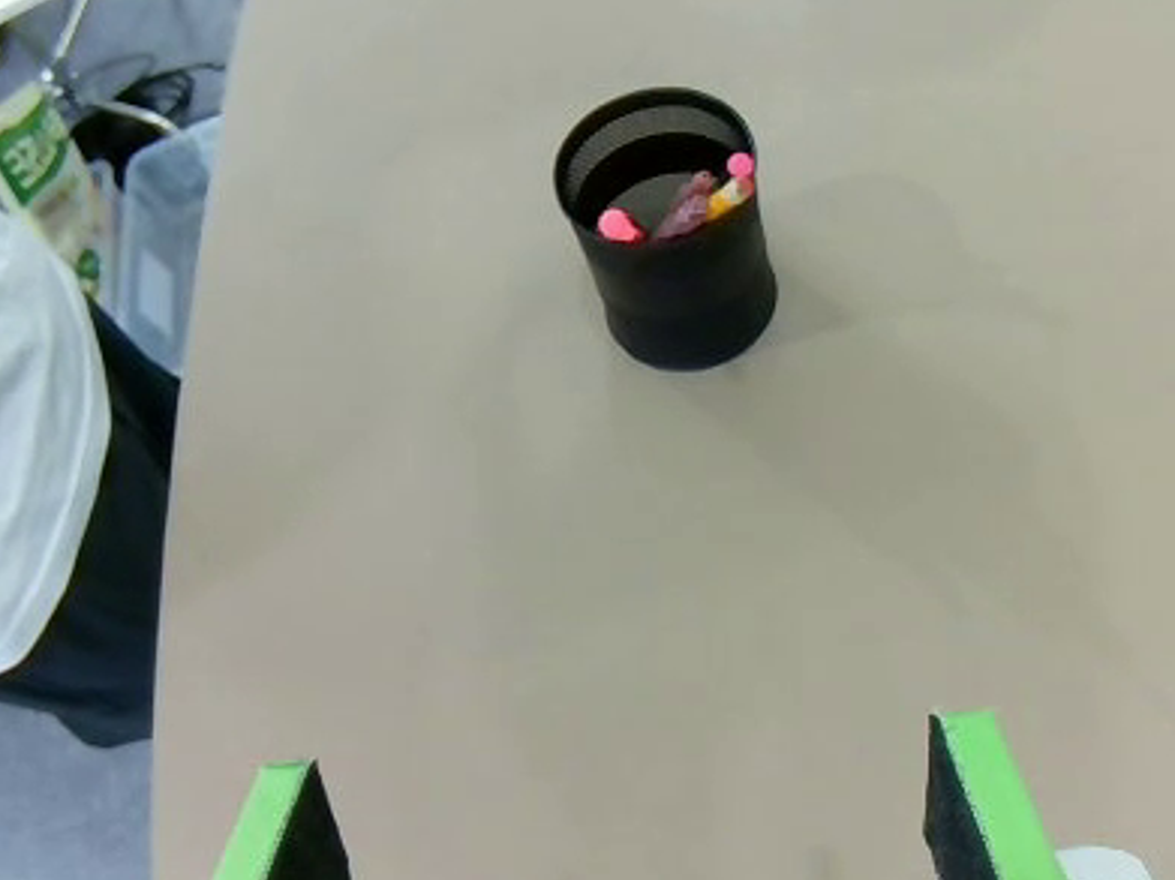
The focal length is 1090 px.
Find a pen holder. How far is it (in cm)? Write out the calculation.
Position in the image: (686, 298)
Endpoints: (627, 96), (730, 359)
Size in pixels = sqrt((730 - 627)**2 + (359 - 96)**2) = 282 px
Real size ~ 12.5 cm
Depth = focal length * real size / size in pixels = 1090 * 12.5 / 282 = 48.3 cm
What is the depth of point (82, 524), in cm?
65.5
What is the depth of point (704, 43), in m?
0.579
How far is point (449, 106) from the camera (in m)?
0.600
